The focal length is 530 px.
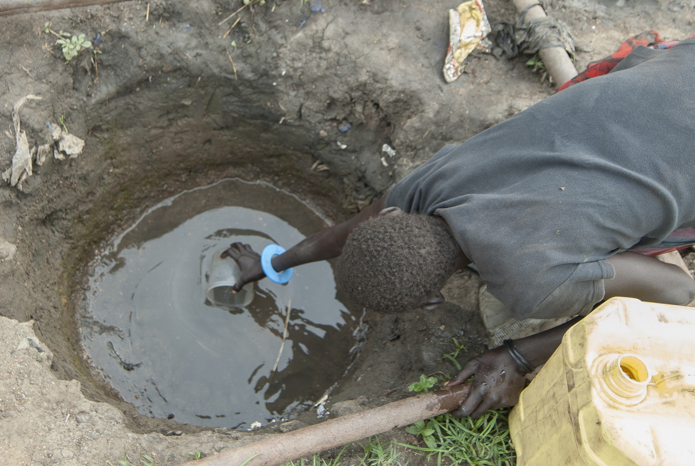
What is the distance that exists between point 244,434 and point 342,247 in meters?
0.82

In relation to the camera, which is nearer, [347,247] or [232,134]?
[347,247]

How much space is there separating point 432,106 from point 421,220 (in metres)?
1.21

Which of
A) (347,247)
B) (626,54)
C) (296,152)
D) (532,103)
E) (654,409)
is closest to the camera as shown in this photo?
(654,409)

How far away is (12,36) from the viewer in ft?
7.11

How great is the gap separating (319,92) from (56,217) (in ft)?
4.95

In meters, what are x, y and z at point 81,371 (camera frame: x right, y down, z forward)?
(-1.23, 0.64, 2.40)

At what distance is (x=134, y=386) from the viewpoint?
106 inches

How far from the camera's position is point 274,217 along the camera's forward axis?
3.31 metres

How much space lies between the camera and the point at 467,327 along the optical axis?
229 cm

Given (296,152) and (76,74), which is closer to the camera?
(76,74)

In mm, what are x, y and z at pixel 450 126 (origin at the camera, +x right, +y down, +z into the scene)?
(504, -527, 2637)

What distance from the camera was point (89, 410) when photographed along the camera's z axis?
1.91 meters

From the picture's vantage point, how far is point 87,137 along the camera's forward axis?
2.60 metres

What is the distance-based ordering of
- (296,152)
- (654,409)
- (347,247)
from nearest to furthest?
1. (654,409)
2. (347,247)
3. (296,152)

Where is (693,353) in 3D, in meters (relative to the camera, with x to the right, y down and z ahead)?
(0.89, 0.31, 1.47)

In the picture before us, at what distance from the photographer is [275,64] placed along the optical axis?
8.74 feet

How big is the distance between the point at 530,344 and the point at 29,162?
2205 mm

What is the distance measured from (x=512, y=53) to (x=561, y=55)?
0.23m

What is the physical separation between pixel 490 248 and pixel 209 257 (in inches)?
75.8

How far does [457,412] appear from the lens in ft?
6.21

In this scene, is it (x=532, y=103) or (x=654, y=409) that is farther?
(x=532, y=103)

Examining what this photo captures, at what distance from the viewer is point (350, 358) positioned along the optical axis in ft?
9.73
